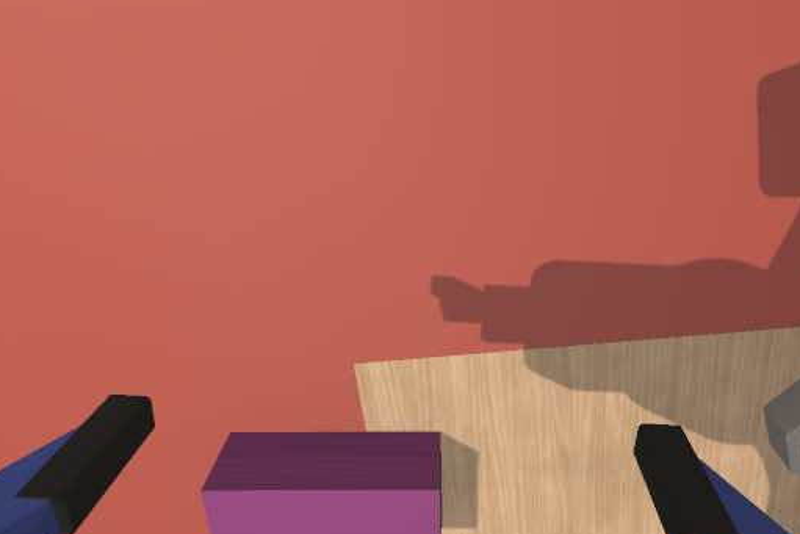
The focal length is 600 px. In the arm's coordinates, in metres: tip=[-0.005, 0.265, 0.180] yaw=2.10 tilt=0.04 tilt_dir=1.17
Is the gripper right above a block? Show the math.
Block: at (326, 503)
Spot straight below the gripper: (421, 215)
Error right in the picture: about -0.036 m
Error up in the picture: about -0.118 m
Picture right, in the arm's axes = (cos(yaw), sin(yaw)) = (cos(2.10), sin(2.10)) = (-0.505, 0.863)
Picture up, in the arm's axes = (-sin(yaw), cos(yaw)) = (-0.863, -0.505)
Move = error right * picture right + error up * picture up = -0.036 * (-0.505, 0.863) + (-0.118) * (-0.863, -0.505) = (0.120, 0.029) m
Target = tip + move = (-0.005, 0.265) + (0.120, 0.029) = (0.115, 0.294) m
Length of the move = sqrt(0.120^2 + 0.029^2) = 0.123 m
Lined up (within 0.02 m)? 0.123 >= 0.02, so no
